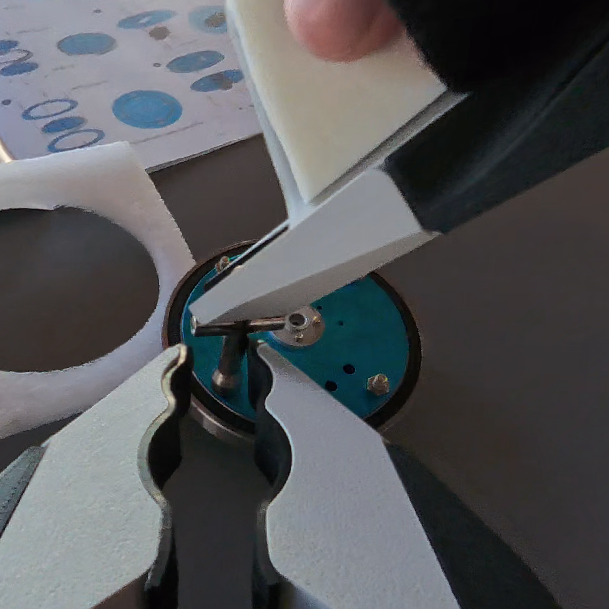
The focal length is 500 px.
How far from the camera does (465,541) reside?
0.076 meters

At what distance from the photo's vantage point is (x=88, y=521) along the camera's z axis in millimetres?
70

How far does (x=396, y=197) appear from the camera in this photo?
89 millimetres

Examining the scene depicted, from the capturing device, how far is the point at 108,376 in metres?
0.170

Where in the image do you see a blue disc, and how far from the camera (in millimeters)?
(357, 345), 182 millimeters

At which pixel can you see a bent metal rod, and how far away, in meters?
(228,357), 0.148 meters

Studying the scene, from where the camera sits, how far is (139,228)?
0.218 m

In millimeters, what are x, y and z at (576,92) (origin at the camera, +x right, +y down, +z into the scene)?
(31, -24, 73)

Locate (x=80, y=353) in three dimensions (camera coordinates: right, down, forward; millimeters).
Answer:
(-89, 20, 186)

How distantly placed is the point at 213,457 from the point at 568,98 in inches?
5.49

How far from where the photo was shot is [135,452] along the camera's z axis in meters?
0.086

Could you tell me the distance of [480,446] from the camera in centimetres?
19.4

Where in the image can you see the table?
[596,410]

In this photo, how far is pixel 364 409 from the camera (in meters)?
0.166
